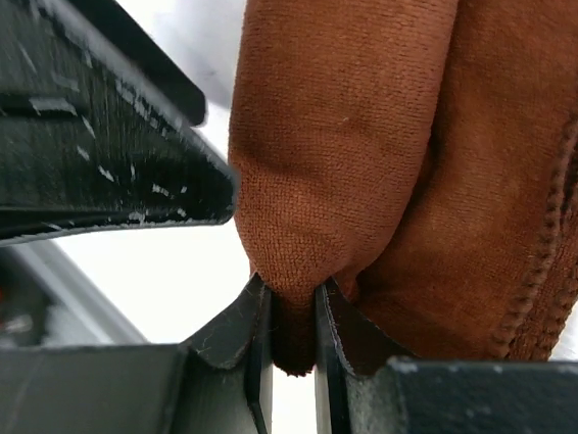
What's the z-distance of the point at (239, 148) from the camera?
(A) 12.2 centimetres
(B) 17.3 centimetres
(A)
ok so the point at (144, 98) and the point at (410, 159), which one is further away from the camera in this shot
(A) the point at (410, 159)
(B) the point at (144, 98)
(A)
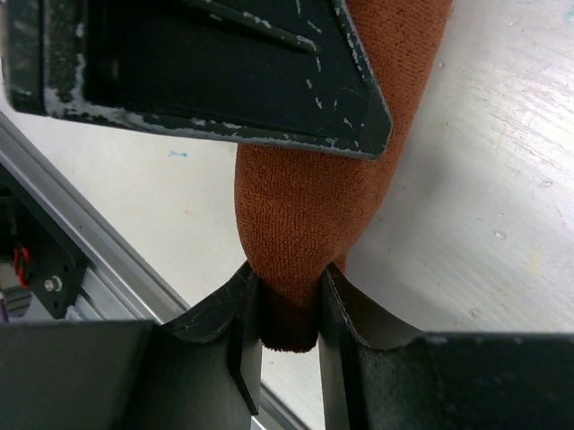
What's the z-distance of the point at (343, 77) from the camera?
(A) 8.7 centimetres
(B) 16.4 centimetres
(A)
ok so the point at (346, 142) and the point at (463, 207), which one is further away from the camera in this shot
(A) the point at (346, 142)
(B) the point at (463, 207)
(B)
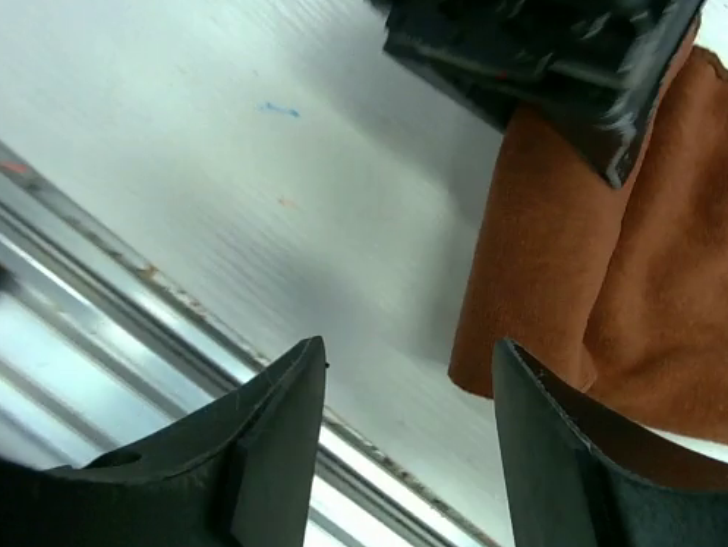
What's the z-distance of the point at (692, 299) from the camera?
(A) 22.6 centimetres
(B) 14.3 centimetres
(A)
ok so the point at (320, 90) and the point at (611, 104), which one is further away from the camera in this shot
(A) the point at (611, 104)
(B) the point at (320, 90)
(B)
